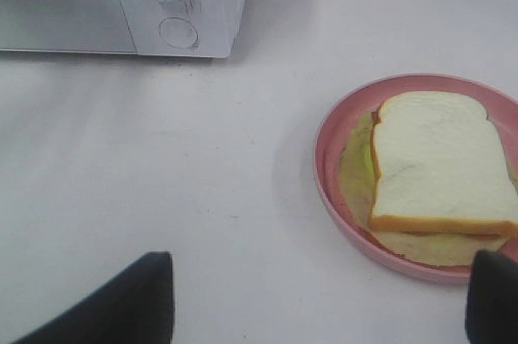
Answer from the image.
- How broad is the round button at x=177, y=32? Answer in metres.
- 0.034 m
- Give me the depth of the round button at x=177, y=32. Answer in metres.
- 0.494 m
